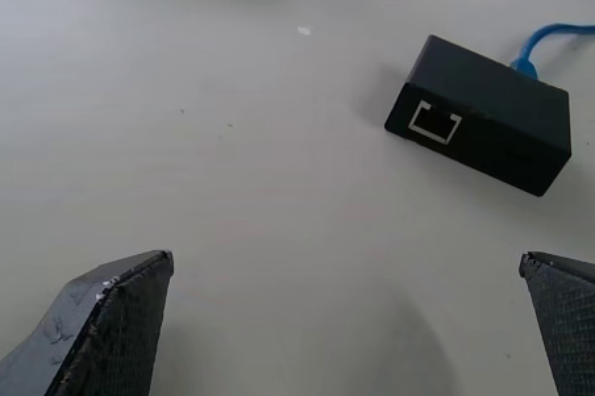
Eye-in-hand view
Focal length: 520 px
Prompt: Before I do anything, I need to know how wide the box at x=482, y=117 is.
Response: 5.7 centimeters

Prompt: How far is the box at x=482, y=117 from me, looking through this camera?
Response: 16.9 centimeters

